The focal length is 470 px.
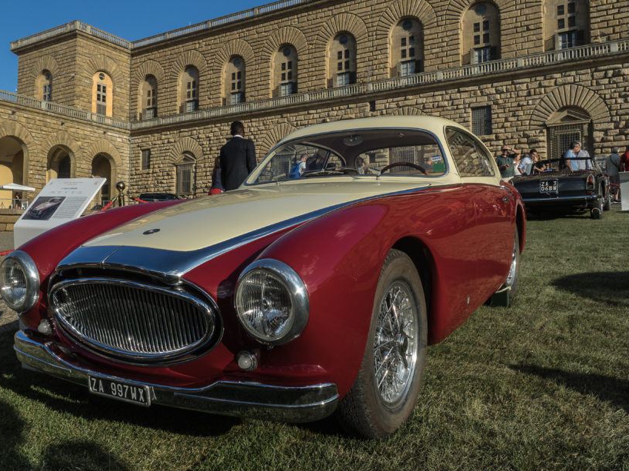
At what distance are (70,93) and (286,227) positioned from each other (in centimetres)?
3114

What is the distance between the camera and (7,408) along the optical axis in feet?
7.27

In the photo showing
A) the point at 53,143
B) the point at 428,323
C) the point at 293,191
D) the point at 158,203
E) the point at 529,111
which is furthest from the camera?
the point at 53,143

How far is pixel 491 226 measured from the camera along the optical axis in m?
3.11

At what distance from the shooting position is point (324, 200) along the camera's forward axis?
2411 mm

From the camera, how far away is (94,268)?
6.31 feet

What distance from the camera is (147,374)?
5.94 feet

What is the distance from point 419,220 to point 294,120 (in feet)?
75.5

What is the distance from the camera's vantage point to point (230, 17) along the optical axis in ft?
88.7

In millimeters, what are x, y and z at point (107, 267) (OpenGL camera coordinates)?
(-839, -130, -1871)

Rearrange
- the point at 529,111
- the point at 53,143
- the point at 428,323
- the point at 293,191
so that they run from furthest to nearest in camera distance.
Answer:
the point at 53,143 > the point at 529,111 > the point at 293,191 > the point at 428,323

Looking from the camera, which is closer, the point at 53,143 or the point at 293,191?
the point at 293,191

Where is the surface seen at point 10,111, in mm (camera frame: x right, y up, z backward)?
(-15689, 6426, -23399)

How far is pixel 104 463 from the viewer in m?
1.77

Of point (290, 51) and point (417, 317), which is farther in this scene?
point (290, 51)

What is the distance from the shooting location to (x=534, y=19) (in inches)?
764

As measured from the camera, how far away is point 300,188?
2902mm

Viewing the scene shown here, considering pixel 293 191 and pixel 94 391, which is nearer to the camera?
pixel 94 391

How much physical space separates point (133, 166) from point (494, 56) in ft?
71.5

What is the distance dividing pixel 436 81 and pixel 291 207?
800 inches

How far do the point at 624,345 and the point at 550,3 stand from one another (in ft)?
68.3

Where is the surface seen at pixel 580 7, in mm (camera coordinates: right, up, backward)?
(10604, 9138, -18853)

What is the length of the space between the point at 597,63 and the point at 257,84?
1633cm
